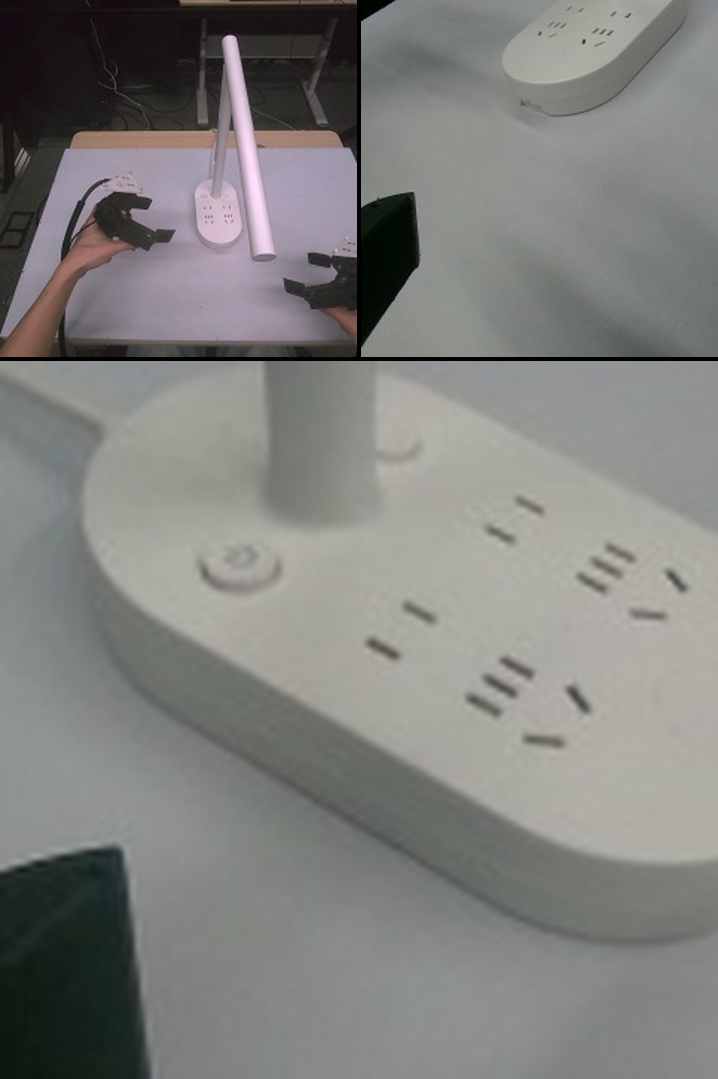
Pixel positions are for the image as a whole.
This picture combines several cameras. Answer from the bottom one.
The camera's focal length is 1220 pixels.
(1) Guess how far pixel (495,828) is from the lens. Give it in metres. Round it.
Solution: The depth is 0.23 metres.
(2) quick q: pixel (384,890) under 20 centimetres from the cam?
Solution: no
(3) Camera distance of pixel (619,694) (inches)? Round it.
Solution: 10 inches from the camera.
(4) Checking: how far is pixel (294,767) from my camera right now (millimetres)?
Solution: 259 millimetres from the camera.
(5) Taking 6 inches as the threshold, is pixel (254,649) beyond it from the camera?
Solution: yes
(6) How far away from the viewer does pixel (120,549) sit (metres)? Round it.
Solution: About 0.27 metres.
